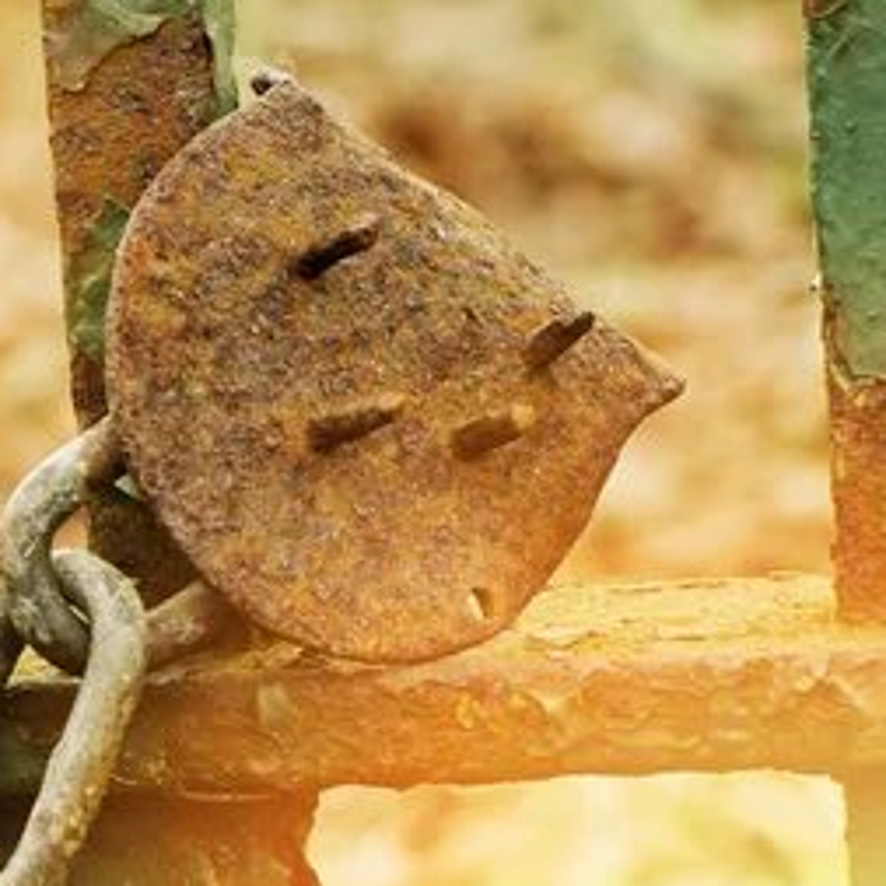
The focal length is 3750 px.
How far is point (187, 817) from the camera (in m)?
0.49
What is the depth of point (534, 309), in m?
0.47
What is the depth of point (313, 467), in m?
0.46
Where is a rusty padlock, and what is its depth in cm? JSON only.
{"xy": [355, 390], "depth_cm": 46.5}
